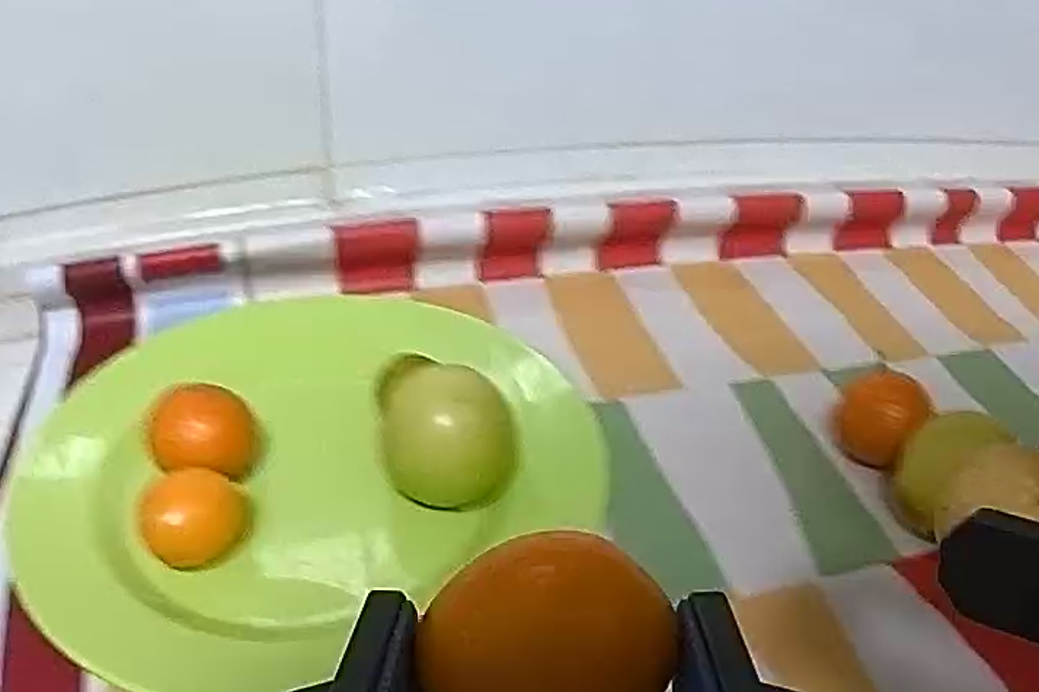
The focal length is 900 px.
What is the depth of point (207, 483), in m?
0.28
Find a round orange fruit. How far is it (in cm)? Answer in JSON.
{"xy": [550, 644], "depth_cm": 10.8}
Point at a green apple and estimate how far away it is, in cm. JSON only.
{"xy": [446, 428], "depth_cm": 29.4}
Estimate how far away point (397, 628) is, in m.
0.11
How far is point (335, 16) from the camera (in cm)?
37.5
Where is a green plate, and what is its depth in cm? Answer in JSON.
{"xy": [219, 637], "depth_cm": 25.1}
